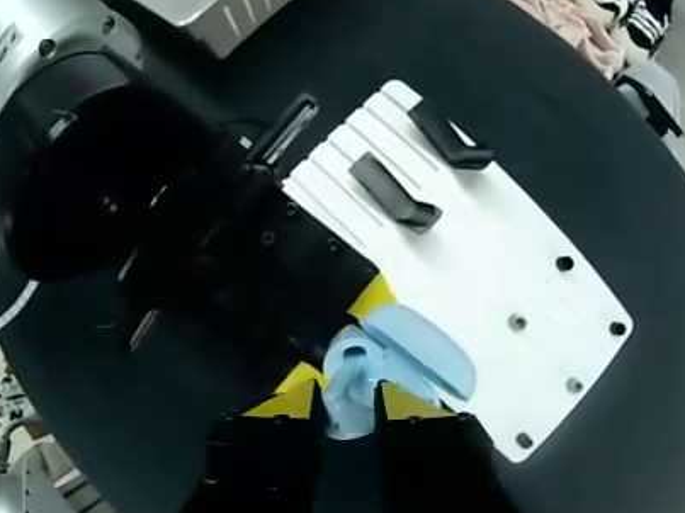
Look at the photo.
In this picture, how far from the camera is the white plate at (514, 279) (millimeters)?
Approximately 246 millimeters.

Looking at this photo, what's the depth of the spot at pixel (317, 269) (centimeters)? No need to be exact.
I'd say 13 centimeters.

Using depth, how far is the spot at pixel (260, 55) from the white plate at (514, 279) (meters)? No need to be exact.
The distance is about 0.29 meters.

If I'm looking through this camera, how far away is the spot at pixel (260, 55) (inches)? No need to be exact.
Estimated at 11 inches.

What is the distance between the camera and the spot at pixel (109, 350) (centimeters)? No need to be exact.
The depth is 28 centimeters.

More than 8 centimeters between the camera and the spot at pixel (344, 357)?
Yes

